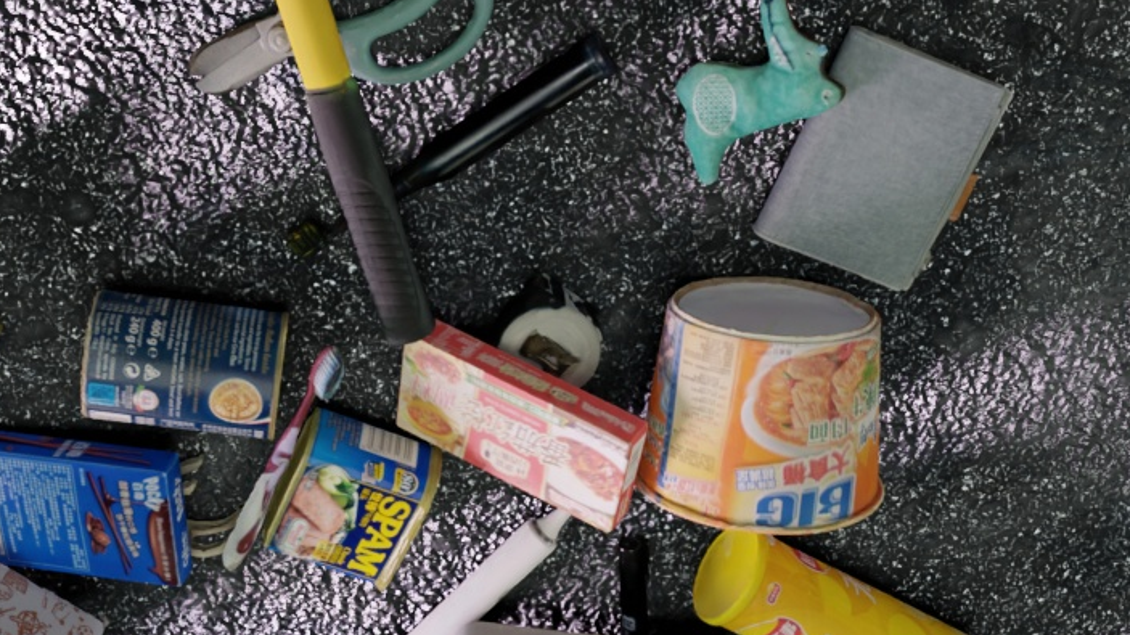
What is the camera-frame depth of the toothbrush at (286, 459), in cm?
86.8
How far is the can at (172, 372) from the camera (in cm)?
85.3
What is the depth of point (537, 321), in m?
0.873
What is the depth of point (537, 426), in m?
0.857
